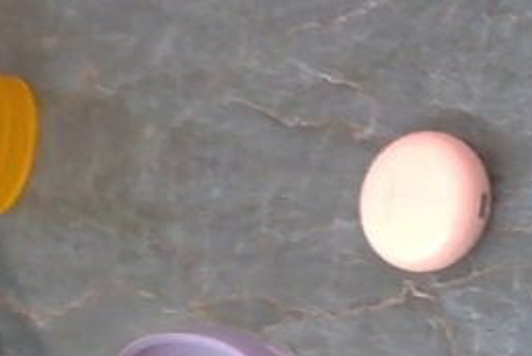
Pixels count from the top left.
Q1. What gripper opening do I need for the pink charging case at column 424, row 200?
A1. 4.8 cm

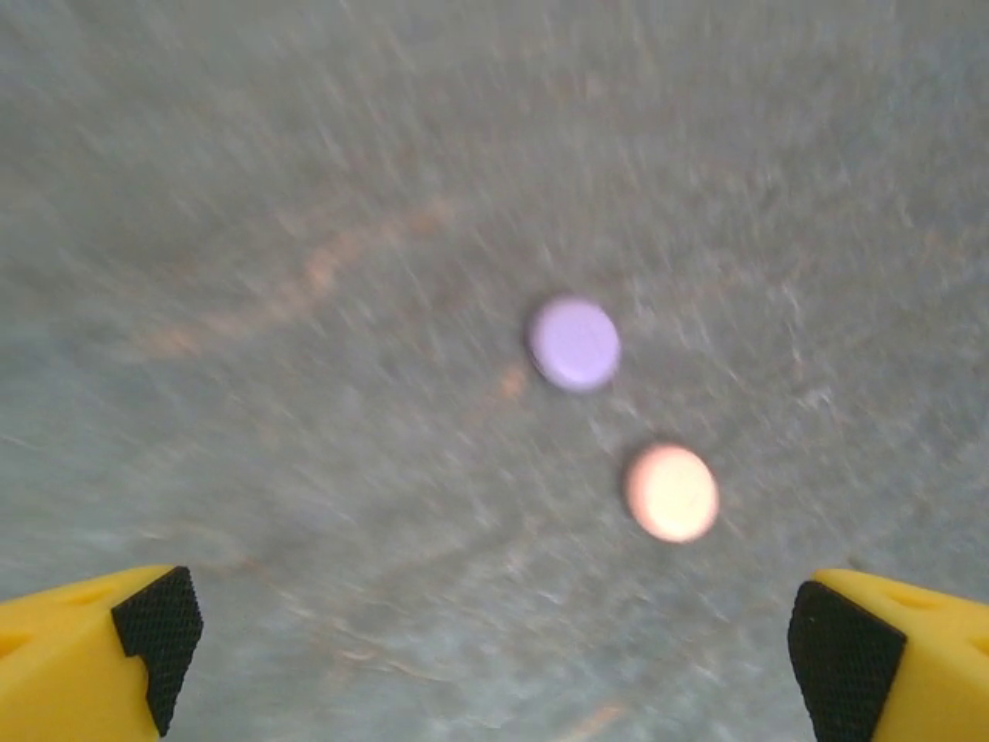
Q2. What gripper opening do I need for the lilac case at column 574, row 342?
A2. 5.0 cm

